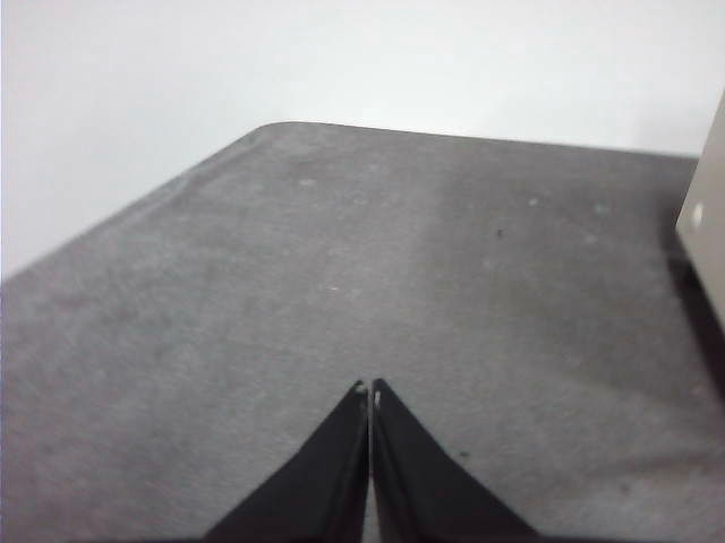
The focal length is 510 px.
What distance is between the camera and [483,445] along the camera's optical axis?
259mm

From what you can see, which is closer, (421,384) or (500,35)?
(421,384)

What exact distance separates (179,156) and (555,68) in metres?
0.519

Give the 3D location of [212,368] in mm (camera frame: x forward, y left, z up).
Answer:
(303, 93, -57)

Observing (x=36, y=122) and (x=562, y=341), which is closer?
(x=562, y=341)

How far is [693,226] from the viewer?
36.4 cm

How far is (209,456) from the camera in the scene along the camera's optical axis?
9.85 inches

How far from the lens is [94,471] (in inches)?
9.53

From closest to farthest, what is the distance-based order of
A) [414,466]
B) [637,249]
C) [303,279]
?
[414,466]
[303,279]
[637,249]

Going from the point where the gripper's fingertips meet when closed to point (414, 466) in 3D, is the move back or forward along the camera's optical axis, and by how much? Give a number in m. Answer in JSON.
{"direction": "back", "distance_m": 0.042}

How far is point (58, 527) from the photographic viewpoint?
218 mm

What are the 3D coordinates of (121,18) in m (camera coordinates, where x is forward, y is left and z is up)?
(0.667, 0.322, 0.328)

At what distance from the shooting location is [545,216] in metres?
0.487

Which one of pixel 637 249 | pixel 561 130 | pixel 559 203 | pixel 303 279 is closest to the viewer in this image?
pixel 303 279

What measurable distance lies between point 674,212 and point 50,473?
53.4 centimetres

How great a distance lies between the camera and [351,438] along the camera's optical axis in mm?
91

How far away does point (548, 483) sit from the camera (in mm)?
241

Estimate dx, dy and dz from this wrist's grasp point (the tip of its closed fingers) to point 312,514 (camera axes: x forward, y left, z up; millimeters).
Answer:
(-53, 9, -3)

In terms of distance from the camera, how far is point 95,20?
2.191 ft

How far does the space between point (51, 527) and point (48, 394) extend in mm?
87

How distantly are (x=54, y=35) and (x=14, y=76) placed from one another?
7.4cm

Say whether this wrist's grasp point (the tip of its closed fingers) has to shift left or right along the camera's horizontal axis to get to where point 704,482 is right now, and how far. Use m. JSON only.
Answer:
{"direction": "right", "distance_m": 0.156}

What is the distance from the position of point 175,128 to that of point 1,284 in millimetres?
416

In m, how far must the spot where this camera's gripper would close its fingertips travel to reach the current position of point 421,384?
0.177

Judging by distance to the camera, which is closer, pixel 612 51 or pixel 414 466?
pixel 414 466

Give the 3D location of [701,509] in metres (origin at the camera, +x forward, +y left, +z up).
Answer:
(0.231, -0.149, -0.107)

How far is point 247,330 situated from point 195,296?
2.29 inches
